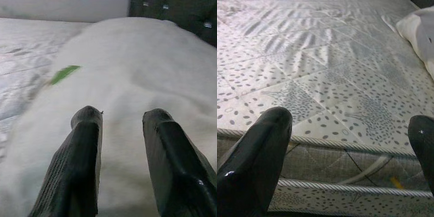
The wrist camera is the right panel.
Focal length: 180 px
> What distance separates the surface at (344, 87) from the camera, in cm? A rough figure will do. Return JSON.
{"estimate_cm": 35}
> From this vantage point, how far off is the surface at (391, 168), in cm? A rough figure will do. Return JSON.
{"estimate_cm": 26}
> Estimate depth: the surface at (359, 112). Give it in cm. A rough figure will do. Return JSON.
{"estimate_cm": 31}
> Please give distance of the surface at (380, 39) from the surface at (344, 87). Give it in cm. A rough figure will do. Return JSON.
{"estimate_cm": 34}
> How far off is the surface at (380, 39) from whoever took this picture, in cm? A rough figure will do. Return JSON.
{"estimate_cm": 60}
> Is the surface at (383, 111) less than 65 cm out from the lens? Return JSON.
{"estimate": true}
